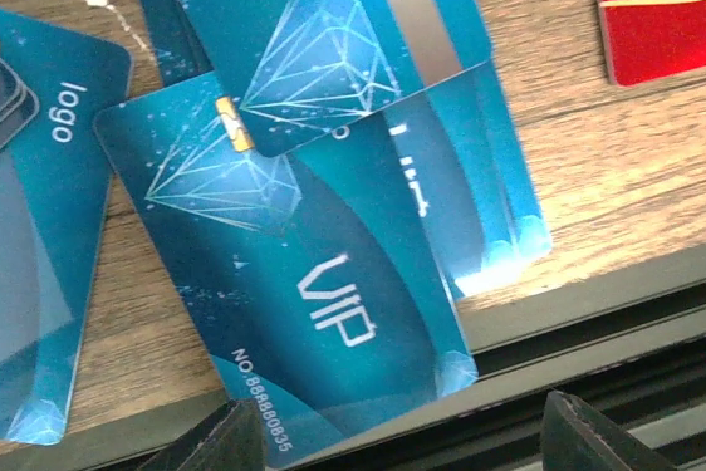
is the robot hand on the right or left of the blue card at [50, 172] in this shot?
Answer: right
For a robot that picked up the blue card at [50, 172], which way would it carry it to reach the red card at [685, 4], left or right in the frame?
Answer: right
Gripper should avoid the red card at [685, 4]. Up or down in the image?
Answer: down
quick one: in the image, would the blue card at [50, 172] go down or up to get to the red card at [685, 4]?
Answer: up
